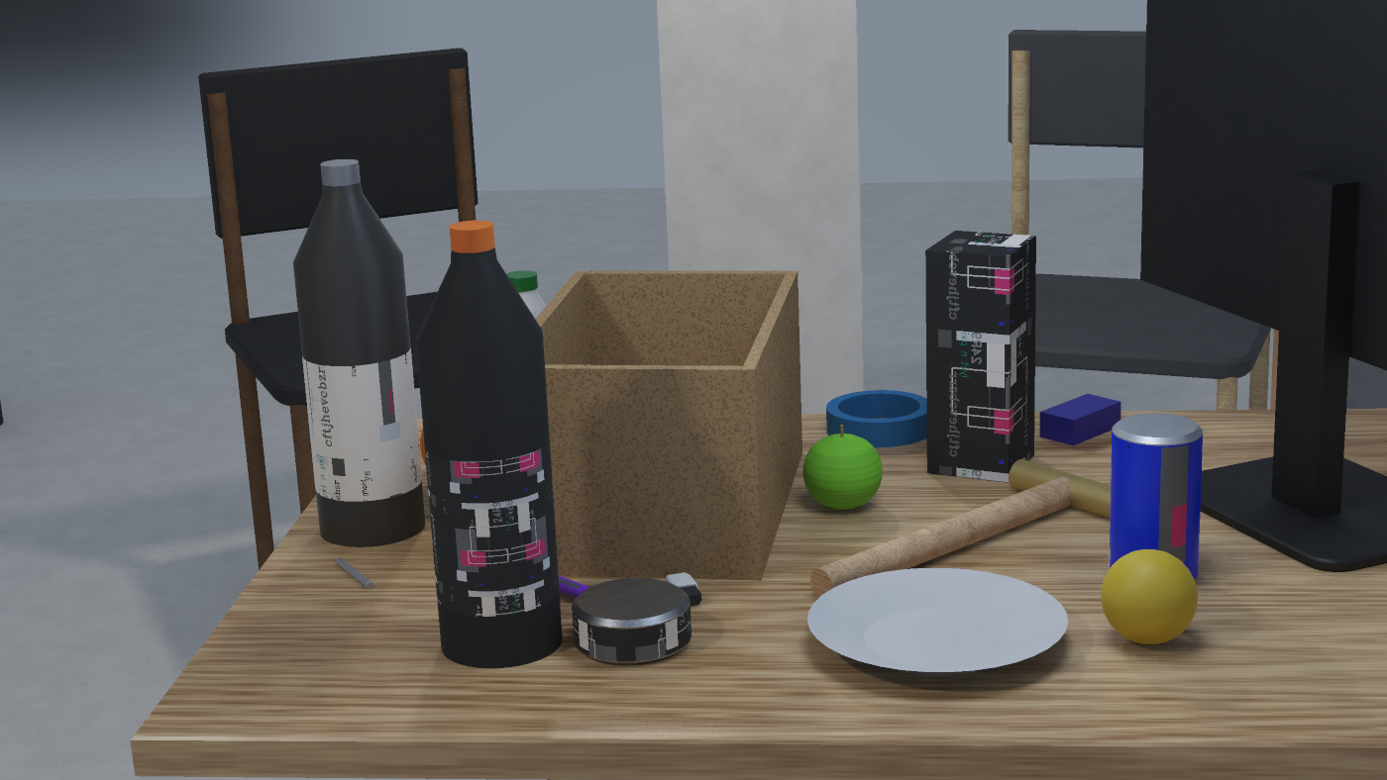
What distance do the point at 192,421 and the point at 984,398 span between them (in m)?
2.845

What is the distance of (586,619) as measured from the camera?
1.483 metres

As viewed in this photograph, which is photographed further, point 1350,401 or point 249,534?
point 249,534

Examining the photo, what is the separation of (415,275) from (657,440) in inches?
154.50

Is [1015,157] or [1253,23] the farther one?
[1015,157]

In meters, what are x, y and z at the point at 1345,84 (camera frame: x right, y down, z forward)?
(0.496, -0.233, 1.600)

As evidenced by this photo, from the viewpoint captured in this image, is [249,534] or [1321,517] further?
[249,534]

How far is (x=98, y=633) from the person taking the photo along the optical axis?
329.9 centimetres

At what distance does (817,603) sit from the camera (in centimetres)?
152.4

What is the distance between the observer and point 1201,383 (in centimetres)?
430.3

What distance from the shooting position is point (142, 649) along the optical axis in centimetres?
323.3

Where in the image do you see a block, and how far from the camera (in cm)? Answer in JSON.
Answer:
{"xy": [1079, 419], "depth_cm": 189.1}

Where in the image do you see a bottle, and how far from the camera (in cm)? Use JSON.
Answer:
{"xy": [488, 462], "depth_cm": 144.1}

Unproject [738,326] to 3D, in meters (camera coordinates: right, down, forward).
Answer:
(0.040, -0.057, 1.867)

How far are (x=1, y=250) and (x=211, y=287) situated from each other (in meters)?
0.878

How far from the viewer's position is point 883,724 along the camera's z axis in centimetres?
138.0

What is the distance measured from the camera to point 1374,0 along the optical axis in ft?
5.106

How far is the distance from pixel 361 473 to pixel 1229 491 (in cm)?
71.4

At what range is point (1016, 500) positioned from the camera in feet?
5.568
